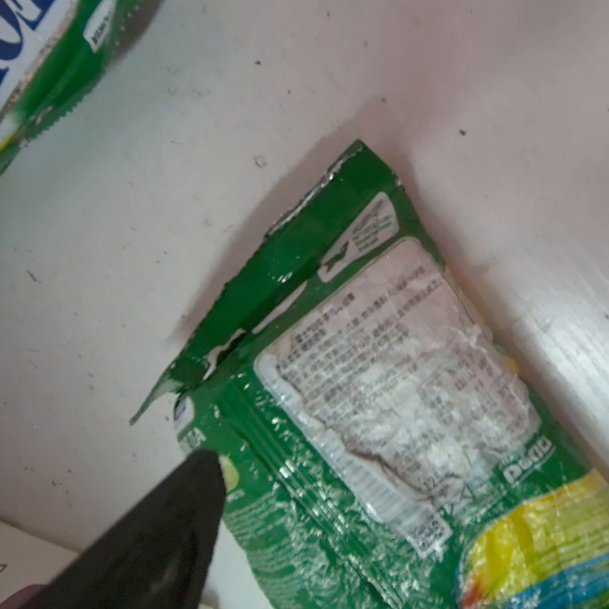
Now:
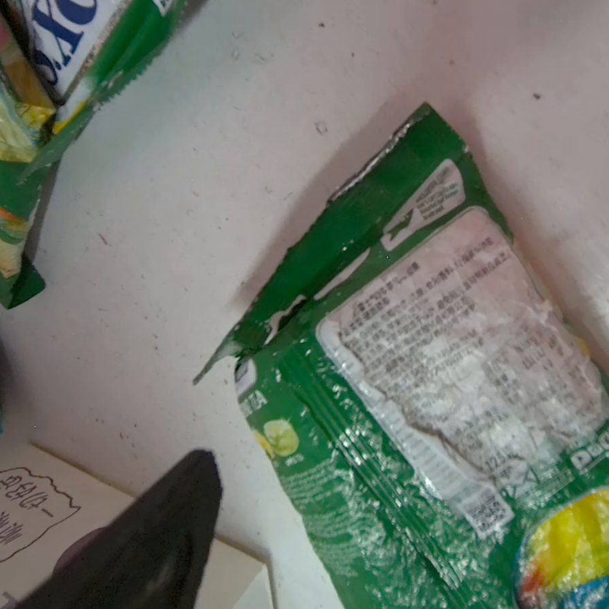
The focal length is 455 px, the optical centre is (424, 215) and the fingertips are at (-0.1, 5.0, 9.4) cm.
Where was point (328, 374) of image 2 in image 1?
[267, 407]
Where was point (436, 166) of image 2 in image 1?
[371, 199]
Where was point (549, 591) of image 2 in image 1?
[488, 604]
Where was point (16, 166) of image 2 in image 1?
out of view
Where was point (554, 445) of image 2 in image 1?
[487, 461]
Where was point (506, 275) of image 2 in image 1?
[438, 302]
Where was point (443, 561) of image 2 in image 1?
[386, 585]
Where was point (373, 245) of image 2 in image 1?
[310, 278]
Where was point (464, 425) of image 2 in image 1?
[402, 449]
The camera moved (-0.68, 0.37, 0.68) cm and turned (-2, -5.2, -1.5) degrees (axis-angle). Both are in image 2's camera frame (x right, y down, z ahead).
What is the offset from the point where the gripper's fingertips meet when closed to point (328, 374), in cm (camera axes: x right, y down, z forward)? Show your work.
In image 1: (267, 407)
Lens distortion: small
Without the rotation = (267, 407) rotated by (2, 5.2, 1.5) degrees = (309, 380)
Parallax in x = 309 - 328 = -19 px
Pixels from centre = 309 - 424 = -115 px
Depth = (focal length · move right - pixels from centre · move ahead) / parallax = (455 · (-0.68) - (-115) · 0.68) / (-19) = (-309.4 - (-78.2)) / (-19) = -231.2 / (-19) = 12.2 cm
Right of the camera ≈ -2.6 cm
Down from the camera ≈ 4.0 cm
From the fingertips = (right, down, depth) - fingertips = (-2.6, 4.0, 12.2) - (-0.1, 5.0, 9.4) = (-2.5, -1.0, 2.8) cm
Between the fingers? no
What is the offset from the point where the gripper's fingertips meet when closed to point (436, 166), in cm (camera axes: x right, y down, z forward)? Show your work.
In image 1: (371, 199)
Lens distortion: small
Without the rotation = (371, 199) rotated by (2, 5.2, 1.5) degrees = (413, 182)
Parallax in x = 413 - 436 = -23 px
Pixels from centre = 413 - 424 = -11 px
Depth = (focal length · move right - pixels from centre · move ahead) / parallax = (455 · (-0.68) - (-11) · 0.68) / (-23) = (-309.4 - (-7.48)) / (-23) = -301.92 / (-23) = 13.1 cm
Right of the camera = (x - centre x) · depth / focal length = (436 - 424) · 13.1 / 455 = 0.3 cm
Down from the camera = (y - centre y) · depth / focal length = (166 - 215) · 13.1 / 455 = -1.4 cm
From the fingertips = (right, down, depth) - fingertips = (0.3, -1.4, 13.1) - (-0.1, 5.0, 9.4) = (0.4, -6.4, 3.7) cm
Between the fingers? no
